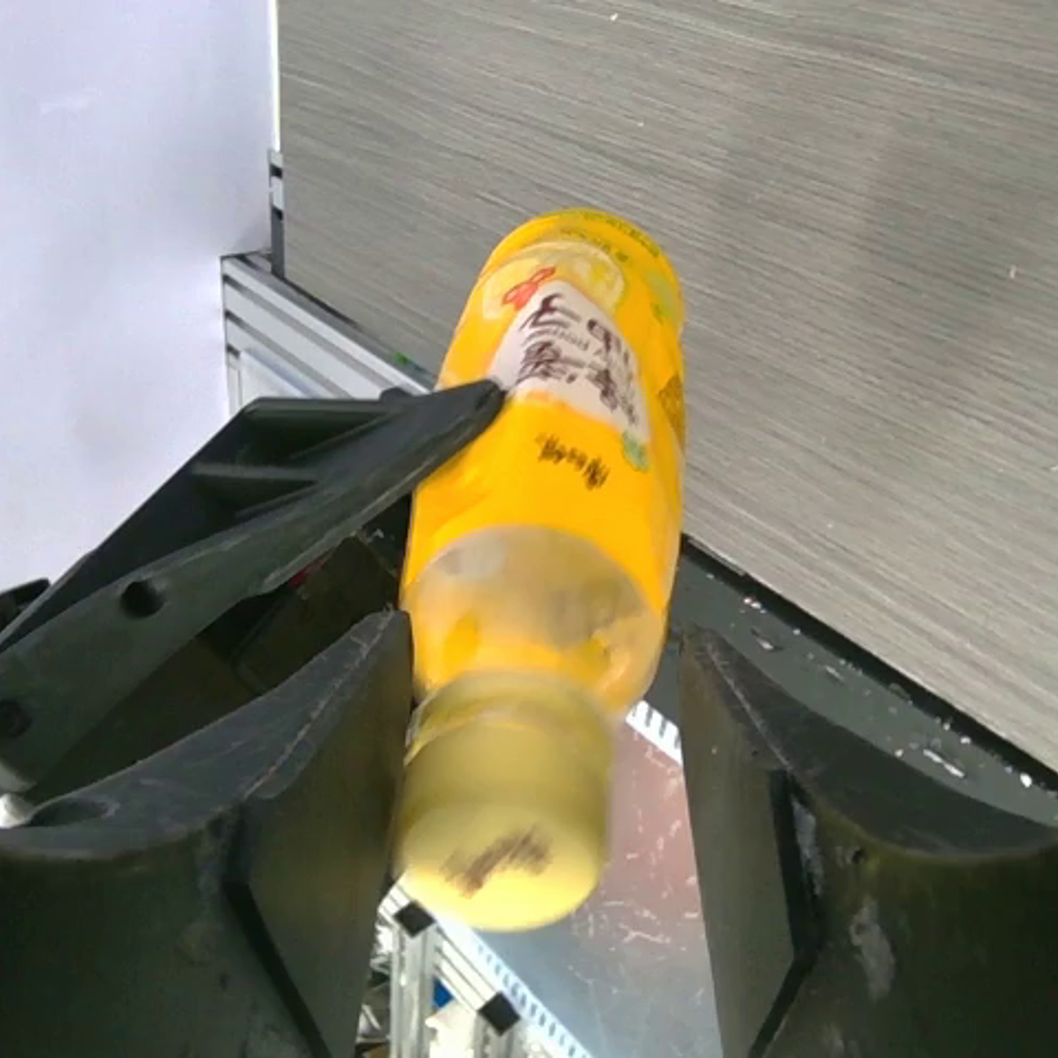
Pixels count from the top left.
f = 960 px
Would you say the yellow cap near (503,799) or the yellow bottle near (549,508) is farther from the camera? The yellow bottle is deeper.
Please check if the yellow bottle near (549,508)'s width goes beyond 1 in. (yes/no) Yes
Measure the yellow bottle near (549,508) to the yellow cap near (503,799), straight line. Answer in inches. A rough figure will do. I'd say 2 in.
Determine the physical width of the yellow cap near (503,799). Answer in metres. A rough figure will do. Close to 0.03 m.
